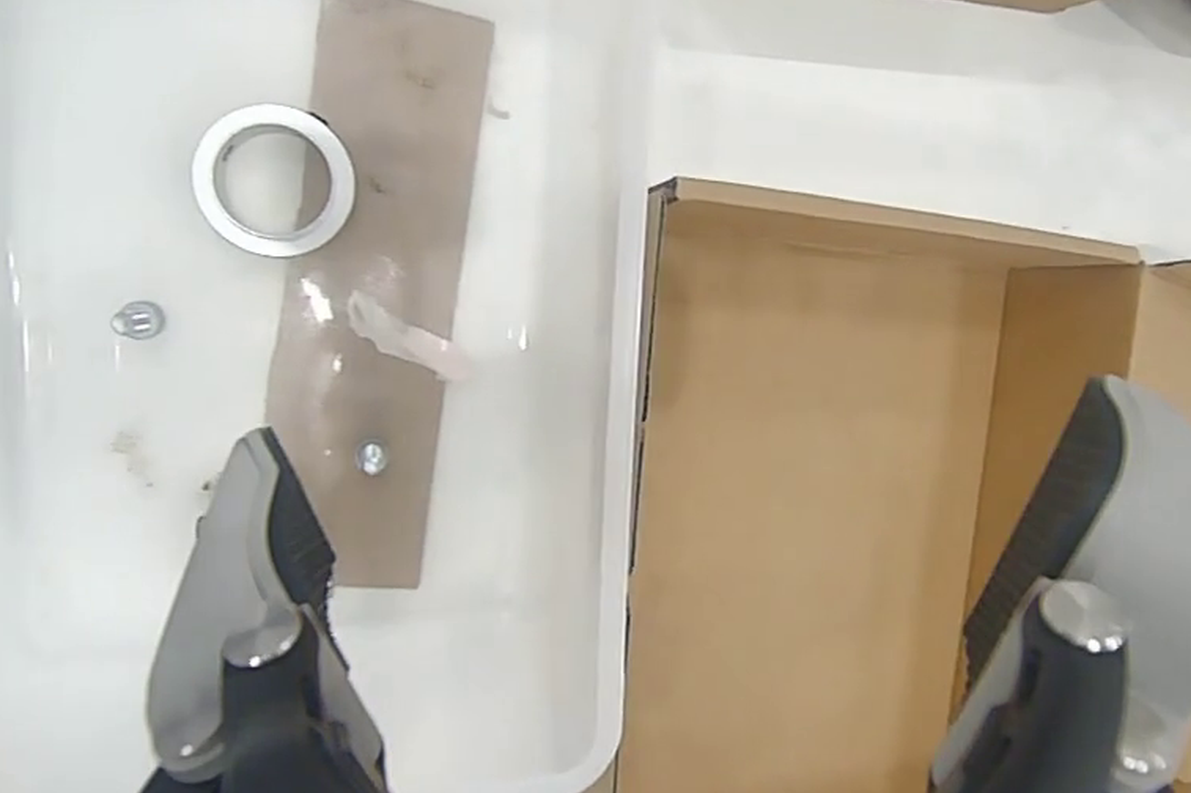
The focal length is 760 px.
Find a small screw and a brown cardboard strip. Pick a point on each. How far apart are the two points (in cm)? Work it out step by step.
Small screw: at (372, 457), depth ≈ 27.8 cm
Brown cardboard strip: at (384, 284), depth ≈ 27.2 cm
Difference in the image plane ≈ 6.4 cm
Depth difference = 27.8 - 27.2 = 0.6 cm
Straight-line distance = √(difference in the image plane² + depth difference²) = √(6.4² + 0.6²) = 6.4 cm
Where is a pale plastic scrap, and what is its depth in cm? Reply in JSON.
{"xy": [411, 343], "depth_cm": 27.8}
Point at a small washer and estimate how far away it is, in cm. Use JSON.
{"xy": [139, 324], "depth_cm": 24.4}
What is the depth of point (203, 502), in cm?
25.9
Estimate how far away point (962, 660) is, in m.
0.385
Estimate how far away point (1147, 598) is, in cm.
8.2
